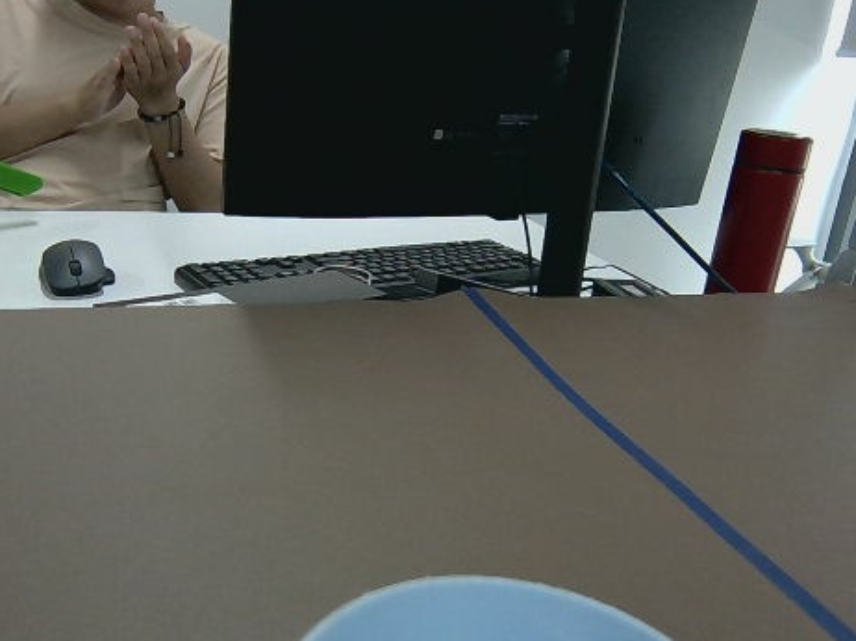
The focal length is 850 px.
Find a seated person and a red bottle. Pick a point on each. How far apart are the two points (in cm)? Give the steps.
Seated person: at (80, 82), depth ≈ 136.0 cm
Red bottle: at (758, 213), depth ≈ 78.0 cm
Difference in the image plane ≈ 89.8 cm
Depth difference = 136.0 - 78.0 = 58.0 cm
Straight-line distance = √(difference in the image plane² + depth difference²) = √(89.8² + 58.0²) = 106.9 cm
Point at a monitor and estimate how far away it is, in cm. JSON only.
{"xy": [486, 65], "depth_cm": 70.7}
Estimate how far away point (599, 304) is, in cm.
65.6
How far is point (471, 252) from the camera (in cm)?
107.1
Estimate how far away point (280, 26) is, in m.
0.621
